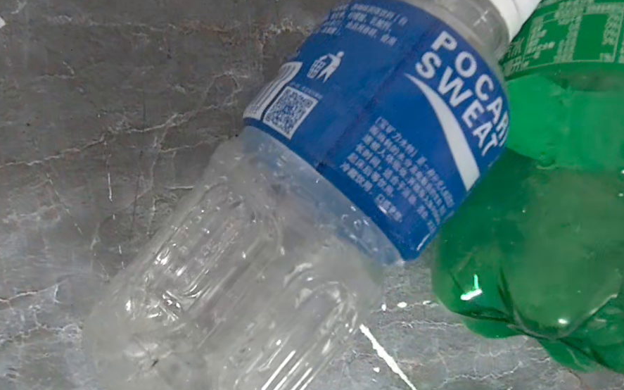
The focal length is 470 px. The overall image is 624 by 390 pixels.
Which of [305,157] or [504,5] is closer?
[305,157]

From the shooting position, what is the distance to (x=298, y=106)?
12.0cm

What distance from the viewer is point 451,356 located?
19.9 centimetres

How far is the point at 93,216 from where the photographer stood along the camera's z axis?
156 mm

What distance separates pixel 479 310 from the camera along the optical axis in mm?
146

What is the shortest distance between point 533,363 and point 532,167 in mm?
99

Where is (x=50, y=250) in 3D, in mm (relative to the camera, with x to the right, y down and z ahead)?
(-92, 18, 152)

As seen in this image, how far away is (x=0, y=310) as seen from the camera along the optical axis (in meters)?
0.148

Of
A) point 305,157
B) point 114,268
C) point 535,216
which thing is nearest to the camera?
point 305,157

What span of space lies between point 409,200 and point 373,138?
0.017 meters

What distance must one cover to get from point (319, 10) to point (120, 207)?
0.099m

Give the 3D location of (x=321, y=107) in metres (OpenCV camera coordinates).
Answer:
(0.001, -0.020, 0.118)

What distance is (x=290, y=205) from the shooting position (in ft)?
0.380

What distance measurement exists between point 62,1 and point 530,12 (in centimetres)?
15.0

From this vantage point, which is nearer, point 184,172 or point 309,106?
point 309,106

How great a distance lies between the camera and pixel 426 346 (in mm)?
196

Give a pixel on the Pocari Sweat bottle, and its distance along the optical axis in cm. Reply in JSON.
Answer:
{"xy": [314, 198], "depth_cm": 11.7}

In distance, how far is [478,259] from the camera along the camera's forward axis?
14.4 centimetres
